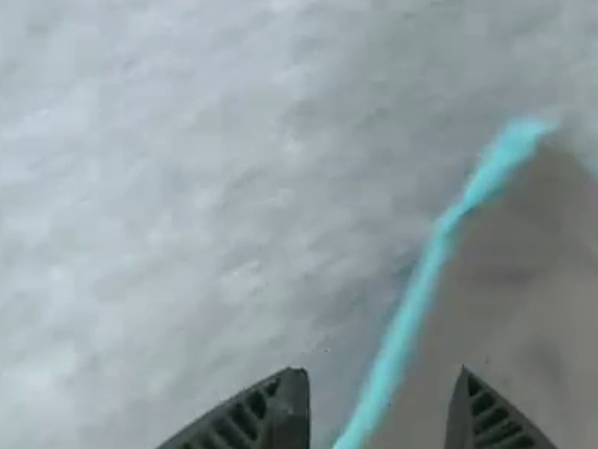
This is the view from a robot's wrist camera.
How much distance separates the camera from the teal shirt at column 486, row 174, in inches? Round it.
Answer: 8
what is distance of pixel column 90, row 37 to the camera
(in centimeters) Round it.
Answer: 20
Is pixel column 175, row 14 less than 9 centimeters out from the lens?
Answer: No.
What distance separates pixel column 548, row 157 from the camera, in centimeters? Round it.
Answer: 20
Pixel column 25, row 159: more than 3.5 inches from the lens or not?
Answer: Yes.
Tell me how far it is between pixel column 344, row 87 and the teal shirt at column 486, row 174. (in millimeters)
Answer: 48
